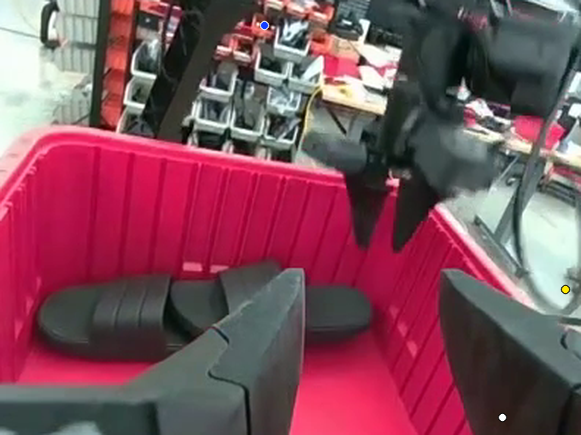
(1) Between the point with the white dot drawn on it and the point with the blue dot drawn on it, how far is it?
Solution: about 2.17 metres
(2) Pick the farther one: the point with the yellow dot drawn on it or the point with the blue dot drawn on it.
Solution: the point with the yellow dot drawn on it
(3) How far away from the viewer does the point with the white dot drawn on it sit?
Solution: about 0.07 metres
